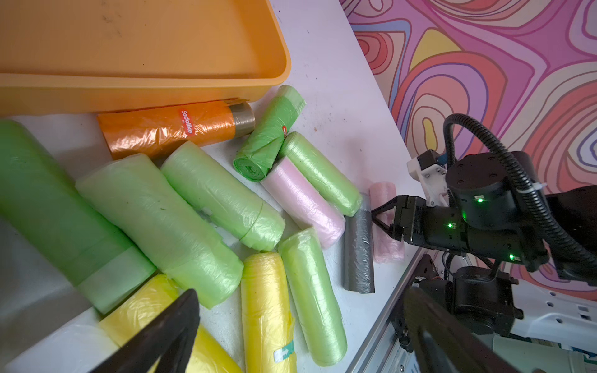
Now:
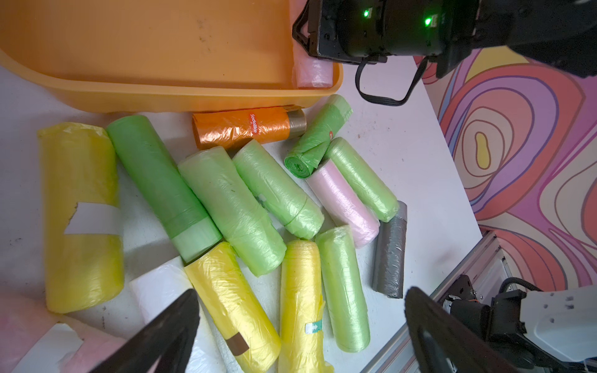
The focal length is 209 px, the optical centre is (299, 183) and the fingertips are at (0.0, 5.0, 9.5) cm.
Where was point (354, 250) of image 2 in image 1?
[321, 253]
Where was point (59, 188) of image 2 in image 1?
out of view
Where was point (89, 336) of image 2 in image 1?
out of view
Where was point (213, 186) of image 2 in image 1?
[133, 207]
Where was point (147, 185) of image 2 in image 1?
[26, 217]
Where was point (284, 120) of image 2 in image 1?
[227, 116]
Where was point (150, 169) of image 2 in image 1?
[26, 196]
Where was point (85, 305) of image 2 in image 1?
out of view
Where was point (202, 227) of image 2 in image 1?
[124, 261]
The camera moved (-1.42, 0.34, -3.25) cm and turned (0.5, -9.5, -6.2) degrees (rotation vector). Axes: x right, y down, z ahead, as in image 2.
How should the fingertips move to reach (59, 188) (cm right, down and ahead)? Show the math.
In image 1: out of view, so can't triangulate
Depth by eye ≈ 16.8 cm
Right of the camera = (x - centre x) × depth / focal length = (59 - 299) × 16.8 / 209 = -19.3 cm
Down from the camera = (y - centre y) × depth / focal length = (188 - 183) × 16.8 / 209 = 0.4 cm
Offset = (right, down, depth) - fingertips = (-19.3, 0.4, 16.8) - (0.0, 5.0, 9.5) = (-19.3, -4.6, 7.3) cm
Would closing now pinch that exact spot? no
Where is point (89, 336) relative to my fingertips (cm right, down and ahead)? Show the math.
In image 1: out of view, so can't triangulate
Depth by eye ≈ 16.6 cm
Right of the camera ≈ -16.7 cm
Down from the camera ≈ 11.4 cm
Offset = (right, down, depth) - fingertips = (-16.7, 11.4, 16.6) - (0.0, 5.0, 9.5) = (-16.7, 6.4, 7.1) cm
Would closing now pinch that exact spot? no
